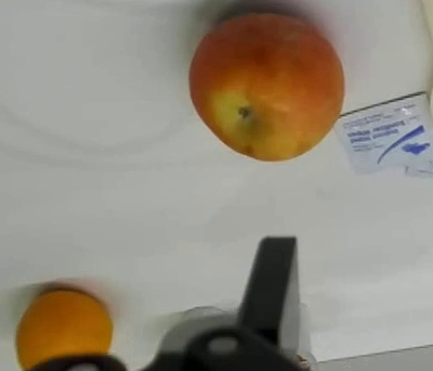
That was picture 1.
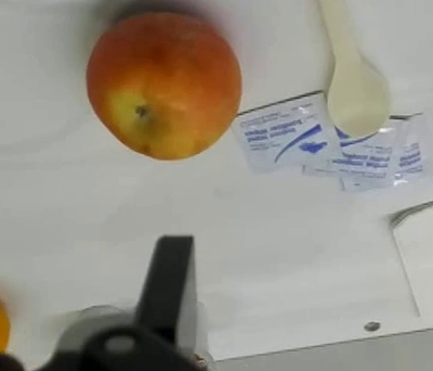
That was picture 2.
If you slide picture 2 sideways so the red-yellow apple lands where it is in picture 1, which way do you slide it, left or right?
right
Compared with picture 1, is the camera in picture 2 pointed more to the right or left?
right
